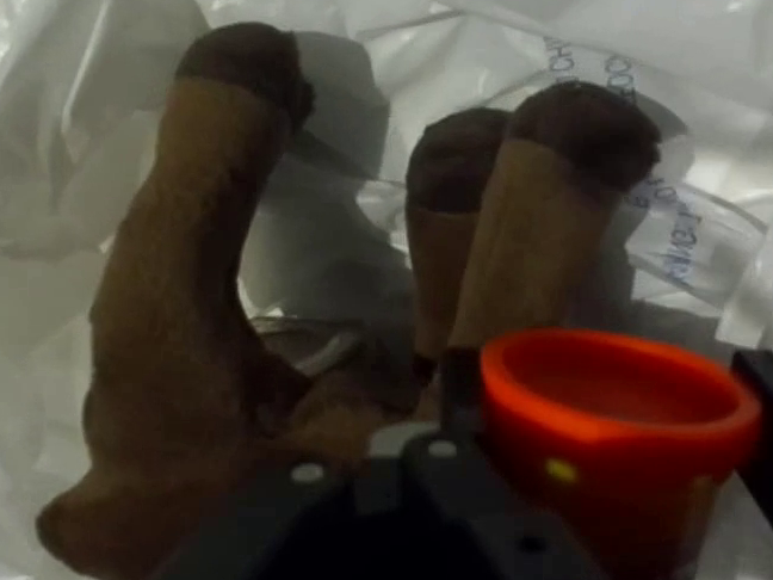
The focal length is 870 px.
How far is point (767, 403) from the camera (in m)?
0.15
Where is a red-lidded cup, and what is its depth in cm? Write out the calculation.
Pixel: (614, 445)
Edge pixels: (481, 374), (715, 500)
Size in pixels = √((715 − 481)² + (500 − 374)²) = 266 px
True size ≈ 4.3 cm
Depth = focal length × true size ÷ size in pixels = 870 × 4.3 ÷ 266 = 14.1 cm
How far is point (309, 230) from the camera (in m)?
0.24
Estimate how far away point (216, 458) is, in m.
0.17
